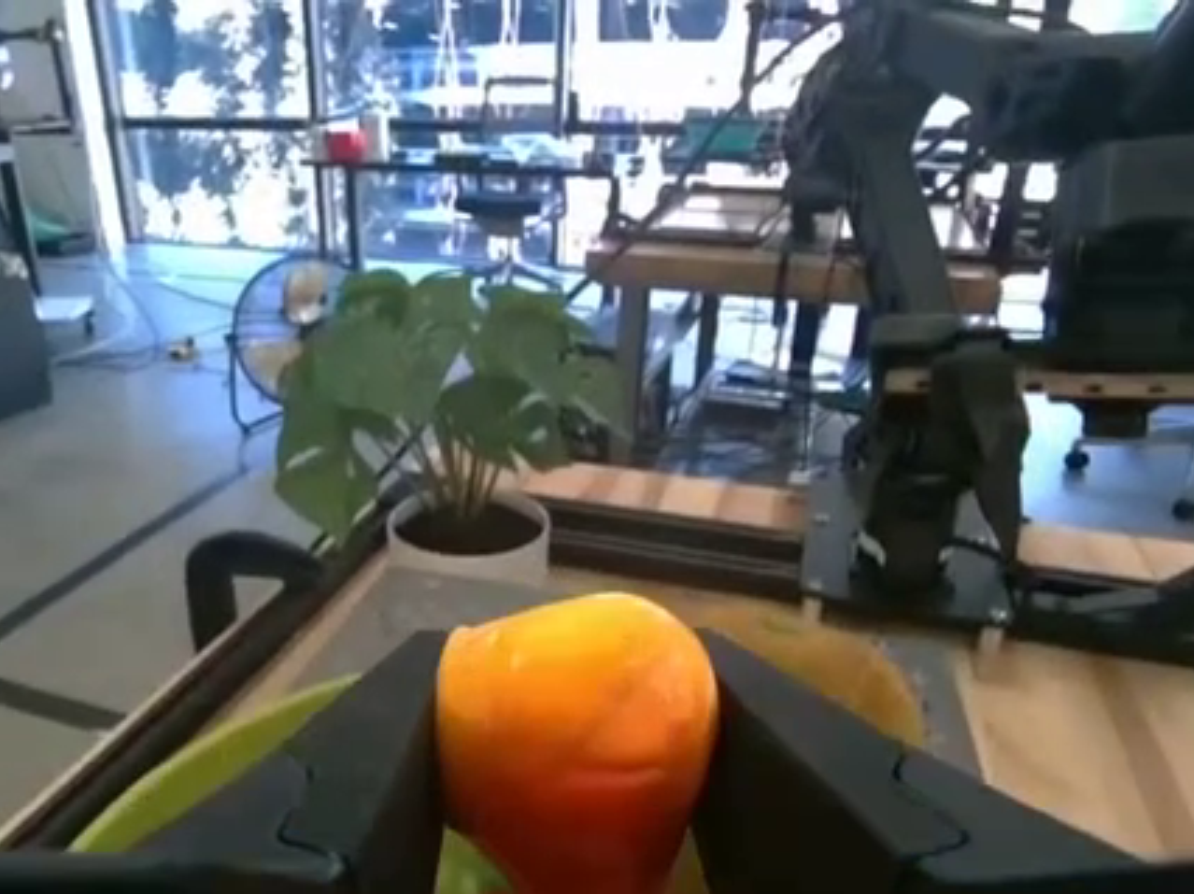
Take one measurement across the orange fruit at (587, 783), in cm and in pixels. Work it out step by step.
Actual size ≈ 2.5 cm
Opposite edges: (444, 783), (702, 783)
Apparent size = 702 - 444 = 258 px
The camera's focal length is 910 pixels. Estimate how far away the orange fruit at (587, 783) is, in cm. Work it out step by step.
Depth = focal length * actual size / apparent size = 910 * 2.5 / 258 = 8.8 cm
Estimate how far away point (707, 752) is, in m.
0.088
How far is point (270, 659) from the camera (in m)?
0.527
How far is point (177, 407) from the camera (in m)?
3.545
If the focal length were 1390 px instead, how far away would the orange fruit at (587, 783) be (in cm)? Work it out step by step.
Depth = focal length * actual size / apparent size = 1390 * 2.5 / 258 = 13.5 cm
